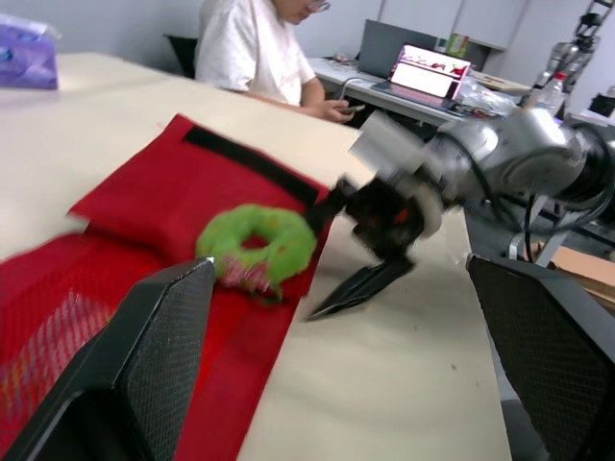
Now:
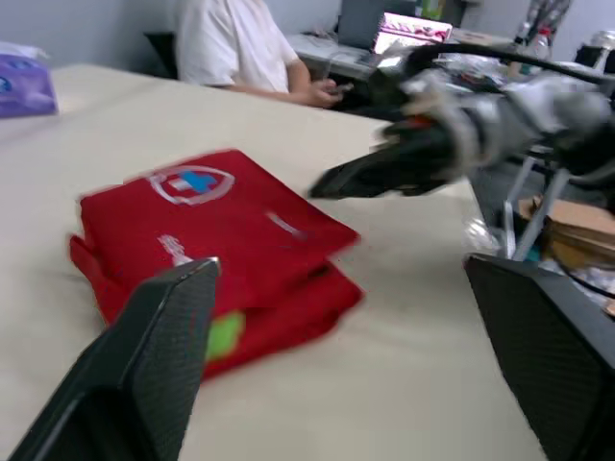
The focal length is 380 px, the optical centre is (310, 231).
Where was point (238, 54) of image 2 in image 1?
[257, 65]
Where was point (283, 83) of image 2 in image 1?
[296, 97]
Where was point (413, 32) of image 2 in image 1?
[430, 65]
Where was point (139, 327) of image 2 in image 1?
on the gripper
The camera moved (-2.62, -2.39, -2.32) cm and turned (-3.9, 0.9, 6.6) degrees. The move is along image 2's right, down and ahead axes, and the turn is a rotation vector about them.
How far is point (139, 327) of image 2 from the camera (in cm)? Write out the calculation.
Match in image 1: it moves with the camera, so can't triangulate
Depth by eye ≈ 6.4 cm
